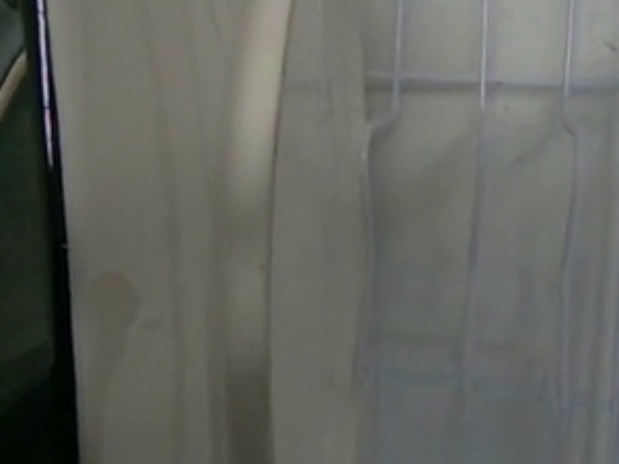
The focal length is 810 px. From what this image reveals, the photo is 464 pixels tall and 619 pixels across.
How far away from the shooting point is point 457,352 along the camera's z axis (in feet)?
1.011

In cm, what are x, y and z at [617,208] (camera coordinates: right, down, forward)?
(10.9, -0.8, 27.6)

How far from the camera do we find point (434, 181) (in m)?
0.303

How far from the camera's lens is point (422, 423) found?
318 millimetres

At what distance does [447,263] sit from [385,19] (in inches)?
3.79

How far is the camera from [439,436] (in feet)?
1.037

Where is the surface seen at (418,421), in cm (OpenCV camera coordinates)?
(4.3, 7.4, 31.9)

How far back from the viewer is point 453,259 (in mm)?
304

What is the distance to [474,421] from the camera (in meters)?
0.309

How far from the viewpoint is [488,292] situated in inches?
11.81

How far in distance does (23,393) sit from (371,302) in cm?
22.4

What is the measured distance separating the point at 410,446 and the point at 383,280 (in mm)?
67

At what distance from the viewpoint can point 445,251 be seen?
0.305 metres

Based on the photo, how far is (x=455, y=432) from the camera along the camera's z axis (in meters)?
0.313

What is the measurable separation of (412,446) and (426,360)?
0.036 meters

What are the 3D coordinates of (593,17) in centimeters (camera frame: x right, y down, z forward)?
(10.0, -7.6, 27.1)
